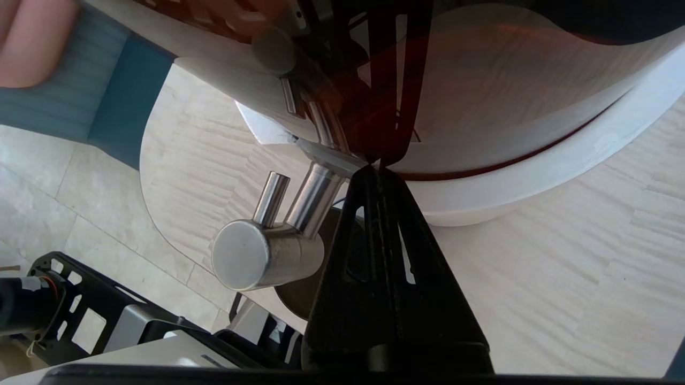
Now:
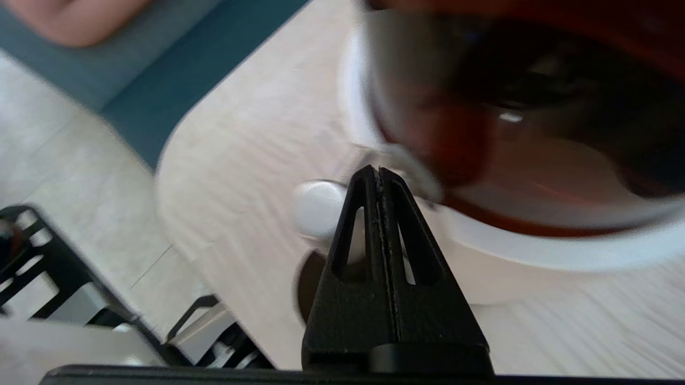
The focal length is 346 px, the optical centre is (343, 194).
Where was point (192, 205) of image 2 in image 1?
[182, 211]
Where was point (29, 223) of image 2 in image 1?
[60, 268]
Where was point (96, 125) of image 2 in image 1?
[96, 148]
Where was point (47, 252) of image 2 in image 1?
[84, 290]
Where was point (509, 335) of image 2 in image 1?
[511, 246]
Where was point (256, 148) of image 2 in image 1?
[219, 136]
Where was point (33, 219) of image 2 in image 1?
[62, 264]
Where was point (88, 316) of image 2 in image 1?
[139, 332]
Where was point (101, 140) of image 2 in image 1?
[107, 161]
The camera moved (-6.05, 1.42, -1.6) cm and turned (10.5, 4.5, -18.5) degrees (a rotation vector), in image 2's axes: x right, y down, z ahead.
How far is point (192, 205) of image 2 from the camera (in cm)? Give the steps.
Match in image 1: (182, 211)
Lens distortion: small
With the camera's turn undone = (182, 211) rotated by (-10.5, -4.5, 18.5) degrees = (138, 217)
Disparity in x = 138 − 192 = -54 px
Pixels from centre = 138 − 343 = -205 px
Depth = (focal length × move right − pixels from centre × move ahead) ÷ disparity = (346 × (-6.05) − (-205) × (-1.6)) ÷ (-54) = (-2093.3 − 328) ÷ (-54) = -2421.3 ÷ (-54) = 44.8 cm
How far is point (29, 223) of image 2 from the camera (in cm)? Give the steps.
Match in image 1: (60, 268)
Lens distortion: small
With the camera's turn undone = (60, 268) rotated by (-10.5, -4.5, 18.5) degrees = (-20, 233)
Disparity in x = -20 − 29 = -49 px
Pixels from centre = -20 − 343 = -363 px
Depth = (focal length × move right − pixels from centre × move ahead) ÷ disparity = (346 × (-6.05) − (-363) × (-1.6)) ÷ (-49) = (-2093.3 − 580.8) ÷ (-49) = -2674.1 ÷ (-49) = 54.6 cm
